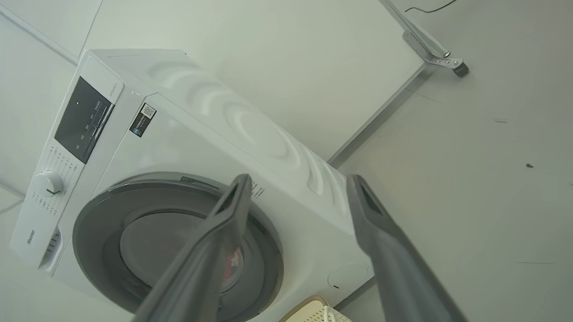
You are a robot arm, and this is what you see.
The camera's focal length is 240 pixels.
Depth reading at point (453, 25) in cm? 110.6
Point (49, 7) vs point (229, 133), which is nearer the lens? point (229, 133)
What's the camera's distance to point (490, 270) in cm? 45.8
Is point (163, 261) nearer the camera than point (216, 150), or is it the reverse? point (216, 150)
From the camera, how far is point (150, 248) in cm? 61.0
